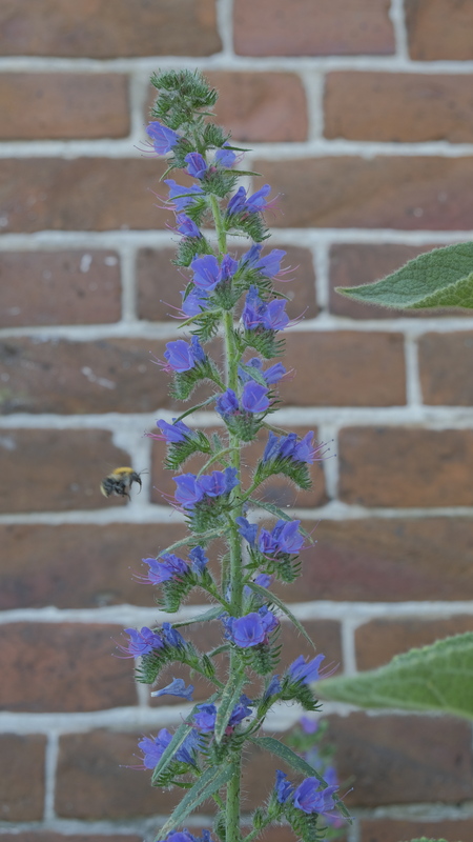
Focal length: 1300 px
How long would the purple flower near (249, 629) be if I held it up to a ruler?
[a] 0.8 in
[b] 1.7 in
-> [a]
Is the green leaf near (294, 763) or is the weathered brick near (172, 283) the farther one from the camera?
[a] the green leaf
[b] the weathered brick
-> [b]
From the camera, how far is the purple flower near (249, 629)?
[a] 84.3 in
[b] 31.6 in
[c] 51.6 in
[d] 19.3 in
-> [d]
